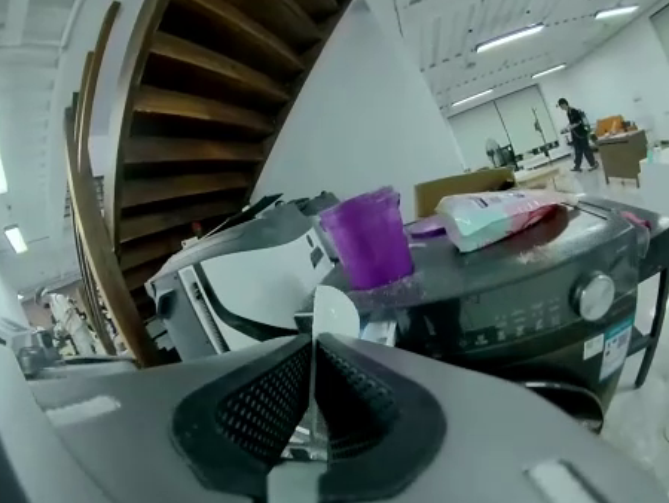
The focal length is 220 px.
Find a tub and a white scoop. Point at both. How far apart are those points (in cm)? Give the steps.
Tub: pixel (372, 234), depth ≈ 38.8 cm
White scoop: pixel (333, 316), depth ≈ 12.0 cm
Offset across the image ≈ 9.2 cm
Depth offset = 38.8 - 12.0 = 26.8 cm
Total distance = sqrt(offset across the image^2 + depth offset^2) = sqrt(9.2^2 + 26.8^2) = 28.3 cm
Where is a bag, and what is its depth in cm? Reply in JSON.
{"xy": [501, 216], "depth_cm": 32.7}
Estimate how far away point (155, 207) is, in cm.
135.2
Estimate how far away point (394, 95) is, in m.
1.554
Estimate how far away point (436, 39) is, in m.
2.346
